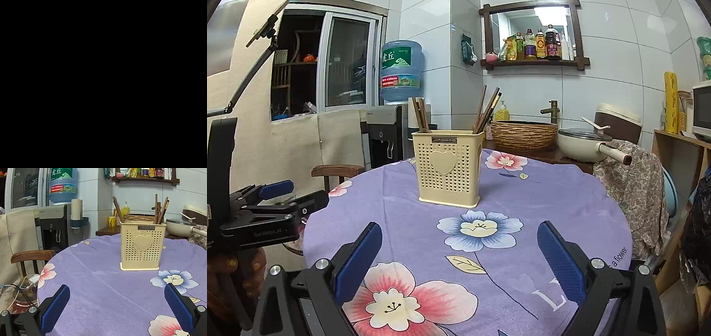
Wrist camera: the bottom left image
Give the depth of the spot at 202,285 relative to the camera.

I'd estimate 24.3 centimetres.

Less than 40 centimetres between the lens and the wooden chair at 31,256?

No

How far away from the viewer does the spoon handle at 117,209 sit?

37.1 centimetres from the camera.

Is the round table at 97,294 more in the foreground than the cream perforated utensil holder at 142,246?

Yes

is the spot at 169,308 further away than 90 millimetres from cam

Yes

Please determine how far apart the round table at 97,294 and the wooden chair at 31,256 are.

I get 44.4 centimetres.

